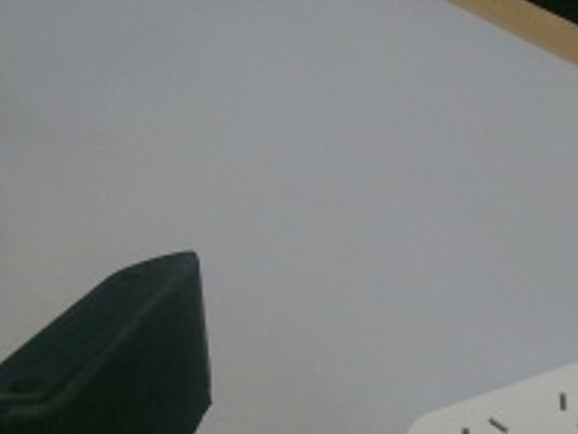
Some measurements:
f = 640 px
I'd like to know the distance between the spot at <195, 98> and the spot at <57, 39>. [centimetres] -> approx. 13.0 centimetres
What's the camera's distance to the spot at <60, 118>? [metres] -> approx. 0.426 metres
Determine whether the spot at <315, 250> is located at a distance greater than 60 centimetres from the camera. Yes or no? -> no
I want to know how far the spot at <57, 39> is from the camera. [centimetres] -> approx. 50.2 centimetres
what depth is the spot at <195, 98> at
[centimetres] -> approx. 44.2 centimetres
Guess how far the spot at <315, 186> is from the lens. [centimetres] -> approx. 37.3 centimetres
